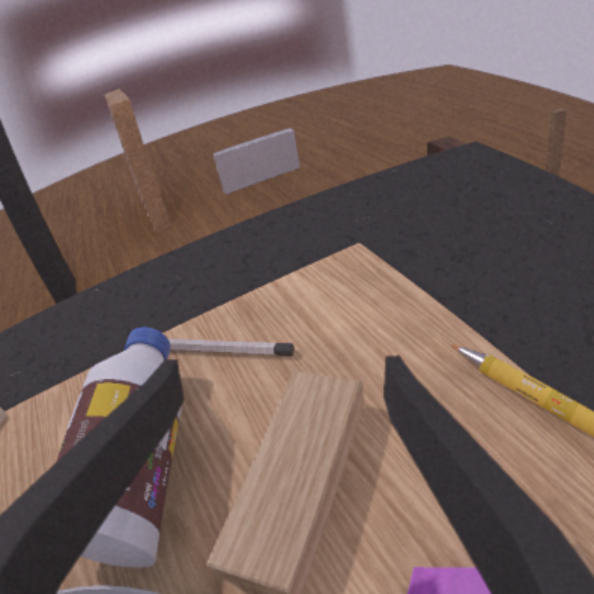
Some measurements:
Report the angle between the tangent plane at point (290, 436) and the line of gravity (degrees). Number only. 90
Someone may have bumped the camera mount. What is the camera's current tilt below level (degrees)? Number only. 39
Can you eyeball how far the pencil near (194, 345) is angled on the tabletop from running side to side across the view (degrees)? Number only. 11
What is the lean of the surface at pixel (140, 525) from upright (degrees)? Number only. 17
